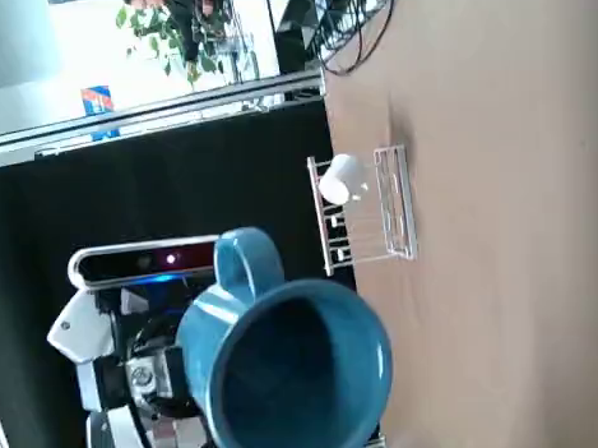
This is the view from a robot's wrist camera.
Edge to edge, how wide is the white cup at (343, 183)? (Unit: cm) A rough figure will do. 8cm
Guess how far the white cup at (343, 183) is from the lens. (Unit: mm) 950mm
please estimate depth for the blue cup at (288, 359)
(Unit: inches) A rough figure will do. 9in
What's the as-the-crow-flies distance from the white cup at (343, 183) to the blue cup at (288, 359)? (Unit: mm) 779mm
